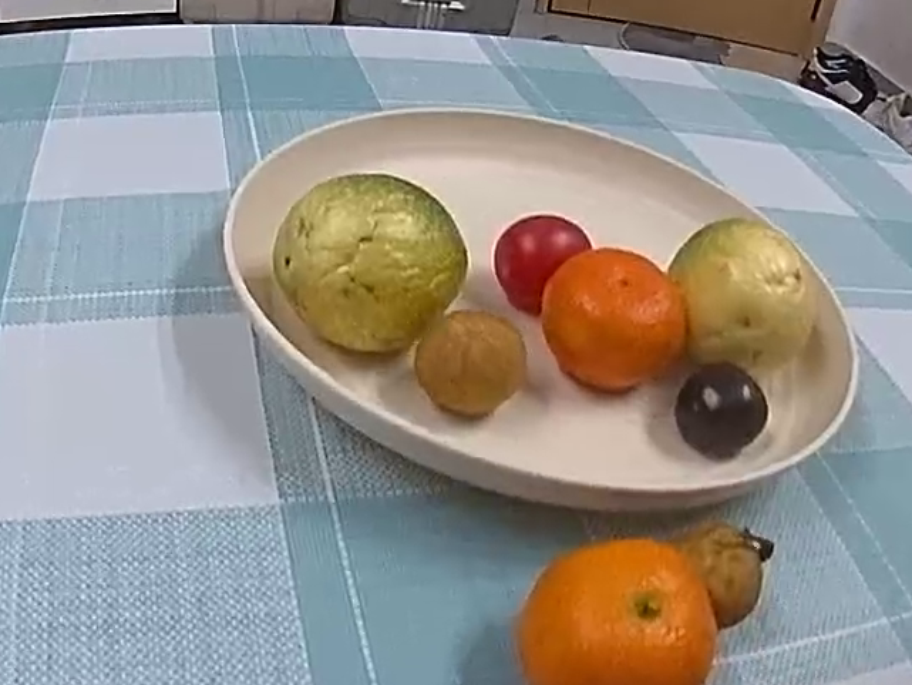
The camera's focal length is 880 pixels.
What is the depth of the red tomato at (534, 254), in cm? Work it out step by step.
Physical span ≈ 3.3 cm
Endpoints: (504, 293), (563, 218)
Apparent span = √((563 - 504)² + (293 - 218)²) = 95 px
Distance from the camera = focal length × physical span / apparent span = 880 × 3.3 / 95 = 30.6 cm
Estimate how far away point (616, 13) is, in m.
2.178
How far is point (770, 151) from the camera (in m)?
0.471
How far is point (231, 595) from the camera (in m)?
0.214
